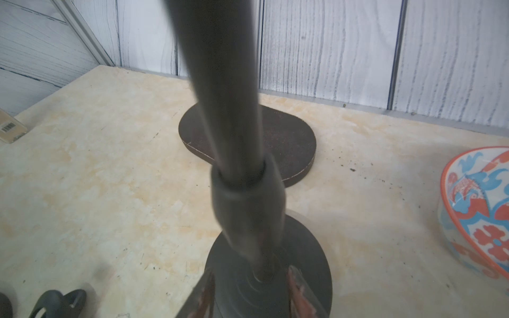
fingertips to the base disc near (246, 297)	62 mm.
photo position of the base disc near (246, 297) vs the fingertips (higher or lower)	Lower.
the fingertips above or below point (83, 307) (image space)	Above.
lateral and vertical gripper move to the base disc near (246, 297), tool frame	Left by 5 mm and down by 58 mm.
